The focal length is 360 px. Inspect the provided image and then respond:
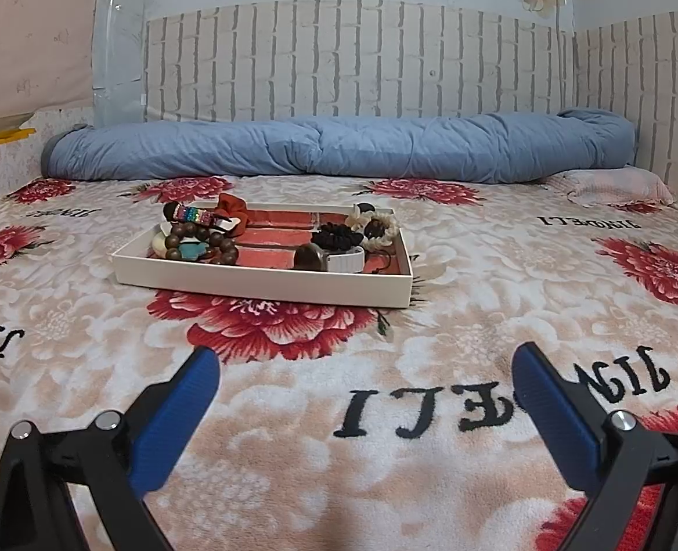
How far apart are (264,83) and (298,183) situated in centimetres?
65.8

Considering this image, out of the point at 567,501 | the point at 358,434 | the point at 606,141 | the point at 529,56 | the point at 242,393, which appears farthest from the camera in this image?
the point at 529,56

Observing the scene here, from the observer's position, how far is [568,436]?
0.224 feet

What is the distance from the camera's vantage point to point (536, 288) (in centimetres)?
35.9

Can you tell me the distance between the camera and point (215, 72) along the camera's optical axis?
1.18 m

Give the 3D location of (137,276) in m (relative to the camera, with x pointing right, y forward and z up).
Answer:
(-0.223, 0.352, -0.005)

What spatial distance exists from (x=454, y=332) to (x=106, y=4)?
176.6 cm

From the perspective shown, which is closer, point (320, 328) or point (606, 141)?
point (320, 328)

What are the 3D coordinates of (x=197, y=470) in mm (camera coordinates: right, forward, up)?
(-80, 168, -110)

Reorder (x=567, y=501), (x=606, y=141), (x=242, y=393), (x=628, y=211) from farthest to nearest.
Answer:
(x=606, y=141)
(x=628, y=211)
(x=242, y=393)
(x=567, y=501)

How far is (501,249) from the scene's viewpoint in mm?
462

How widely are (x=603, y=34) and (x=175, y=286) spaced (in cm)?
156.6

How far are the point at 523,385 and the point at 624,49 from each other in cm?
140.0

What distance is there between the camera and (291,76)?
3.901 ft

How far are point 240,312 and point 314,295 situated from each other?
7.5cm

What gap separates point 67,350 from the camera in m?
0.25

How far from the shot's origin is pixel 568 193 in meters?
0.79

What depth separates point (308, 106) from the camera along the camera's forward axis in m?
1.24

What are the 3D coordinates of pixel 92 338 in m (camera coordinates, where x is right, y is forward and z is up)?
(-0.228, 0.270, -0.063)

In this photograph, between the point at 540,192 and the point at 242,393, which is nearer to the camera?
the point at 242,393

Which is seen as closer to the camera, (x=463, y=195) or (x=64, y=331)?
(x=64, y=331)

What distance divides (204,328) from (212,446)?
135 mm

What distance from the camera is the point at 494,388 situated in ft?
0.76
